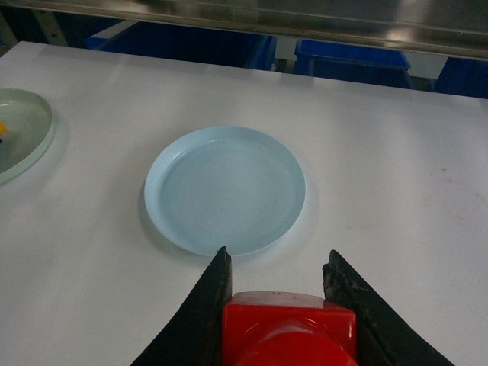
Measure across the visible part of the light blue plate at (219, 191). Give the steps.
Actual size ≈ 18.3 cm
Opposite edges: (144, 196), (306, 186)
Apparent size = √((306 − 144)² + (196 − 186)²) = 162 px
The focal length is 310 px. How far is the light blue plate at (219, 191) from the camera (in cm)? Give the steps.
Depth = focal length × actual size ÷ apparent size = 310 × 18.3 ÷ 162 = 35.0 cm
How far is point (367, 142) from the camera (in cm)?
42.5
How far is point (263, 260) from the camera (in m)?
0.32
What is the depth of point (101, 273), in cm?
30.5
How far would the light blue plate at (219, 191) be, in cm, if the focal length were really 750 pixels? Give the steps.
Depth = focal length × actual size ÷ apparent size = 750 × 18.3 ÷ 162 = 84.7 cm
